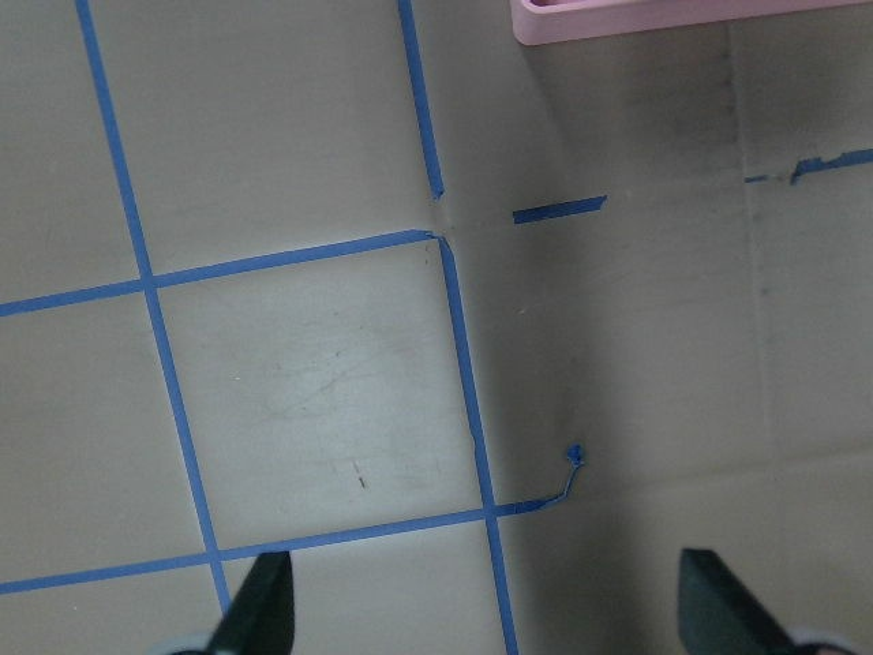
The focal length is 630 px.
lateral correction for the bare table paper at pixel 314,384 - left
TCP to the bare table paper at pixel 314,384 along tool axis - 14.1 inches
